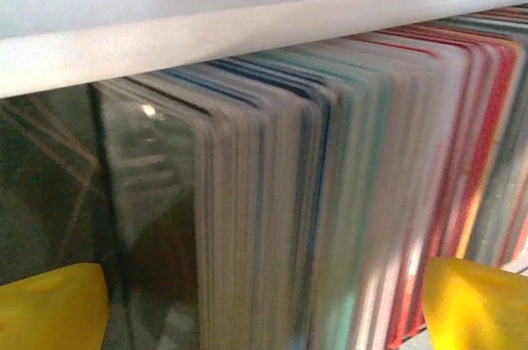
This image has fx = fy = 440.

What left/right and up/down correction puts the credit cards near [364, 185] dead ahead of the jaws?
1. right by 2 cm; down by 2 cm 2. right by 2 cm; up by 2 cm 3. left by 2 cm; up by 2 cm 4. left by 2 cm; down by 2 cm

2. right by 2 cm; up by 2 cm

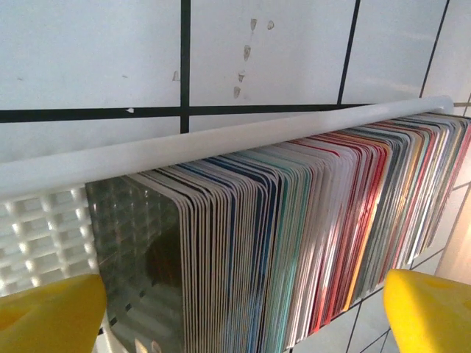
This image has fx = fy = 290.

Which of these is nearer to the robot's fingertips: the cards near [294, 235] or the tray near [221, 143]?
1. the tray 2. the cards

2. the cards

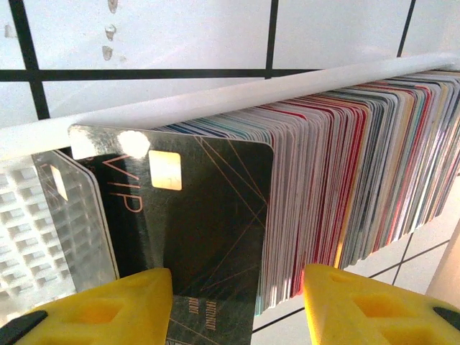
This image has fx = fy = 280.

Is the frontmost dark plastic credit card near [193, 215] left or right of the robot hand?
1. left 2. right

1. left

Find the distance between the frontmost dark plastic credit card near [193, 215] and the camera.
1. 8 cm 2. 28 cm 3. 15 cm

1. 8 cm

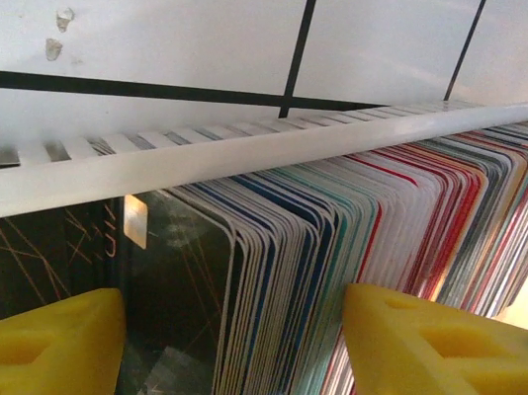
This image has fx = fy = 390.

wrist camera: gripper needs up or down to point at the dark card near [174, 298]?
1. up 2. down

1. up

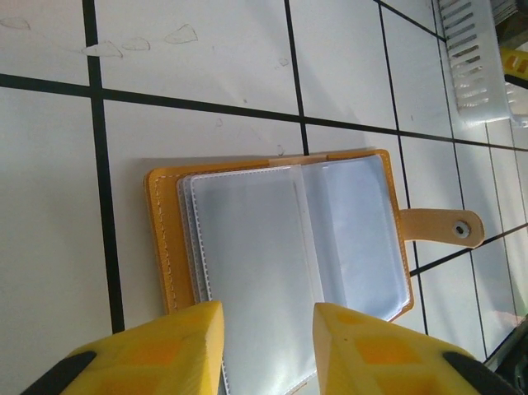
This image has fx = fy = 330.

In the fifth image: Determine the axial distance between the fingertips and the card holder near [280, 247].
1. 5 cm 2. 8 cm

1. 5 cm

